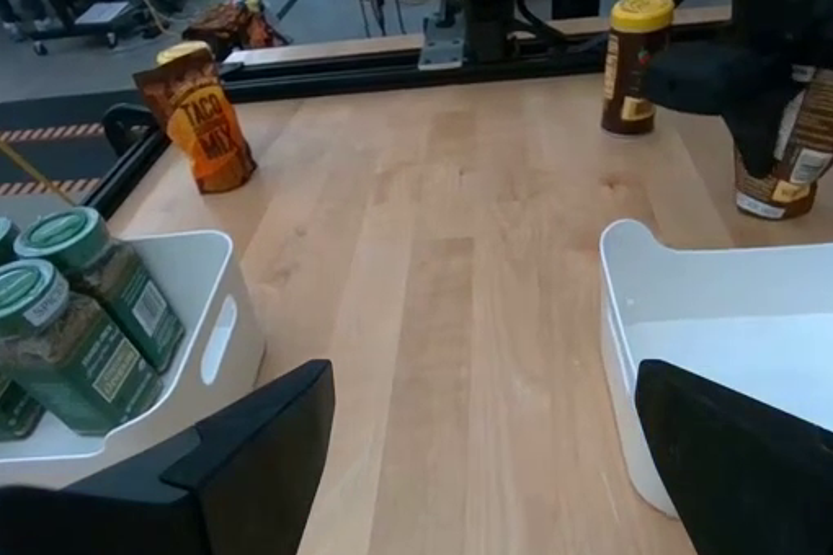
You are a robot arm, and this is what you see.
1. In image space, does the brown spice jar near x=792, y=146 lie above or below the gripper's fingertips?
Above
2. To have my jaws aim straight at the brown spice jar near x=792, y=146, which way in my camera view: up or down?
Up
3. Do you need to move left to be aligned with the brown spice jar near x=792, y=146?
No
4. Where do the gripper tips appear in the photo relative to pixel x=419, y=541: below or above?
Above
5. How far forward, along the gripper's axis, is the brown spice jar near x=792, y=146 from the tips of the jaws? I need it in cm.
Roughly 26.8 cm
